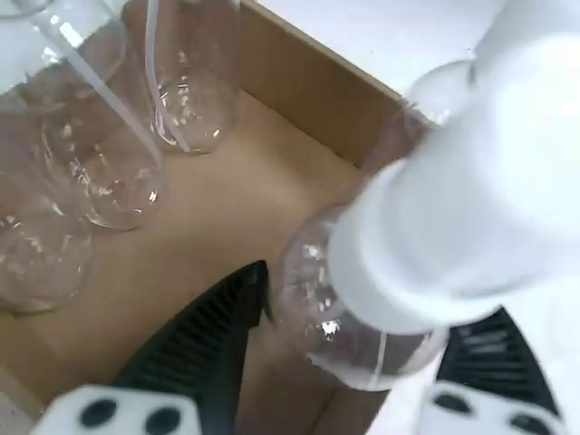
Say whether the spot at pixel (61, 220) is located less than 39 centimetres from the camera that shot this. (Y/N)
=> Y.
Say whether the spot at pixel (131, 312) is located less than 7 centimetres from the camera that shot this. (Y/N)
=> N.
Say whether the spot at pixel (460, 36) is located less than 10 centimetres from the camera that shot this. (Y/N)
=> N.
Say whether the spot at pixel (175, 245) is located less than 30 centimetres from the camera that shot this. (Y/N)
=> Y.
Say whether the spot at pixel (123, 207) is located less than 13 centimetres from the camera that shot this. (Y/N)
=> N.
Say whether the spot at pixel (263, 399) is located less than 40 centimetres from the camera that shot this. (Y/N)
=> Y.
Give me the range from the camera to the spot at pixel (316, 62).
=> Approx. 18.7 centimetres.
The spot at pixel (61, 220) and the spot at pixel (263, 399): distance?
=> Approx. 11.4 centimetres.
